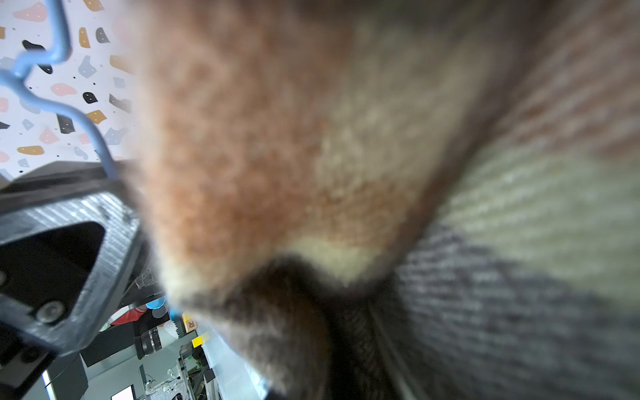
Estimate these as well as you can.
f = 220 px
the point at x=86, y=306 camera range	9.1 centimeters
estimated 3D distance, the point at x=86, y=306 to the point at x=110, y=207	4.8 centimeters
Distance (the point at x=56, y=341, the point at x=338, y=335)	12.0 centimeters
depth of the point at x=338, y=335	7.1 centimeters
the point at x=51, y=242 → the point at x=68, y=327 length	3.5 centimeters
